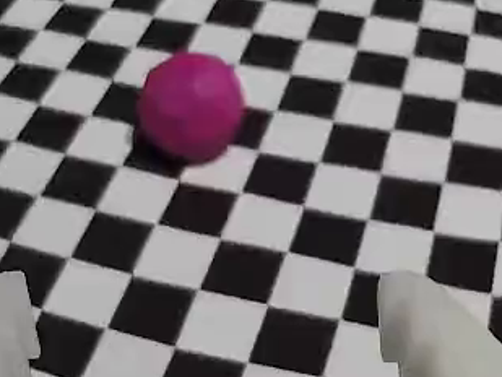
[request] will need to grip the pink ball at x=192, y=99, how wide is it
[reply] I'd say 31mm.
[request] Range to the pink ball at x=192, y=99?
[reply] Around 266mm.
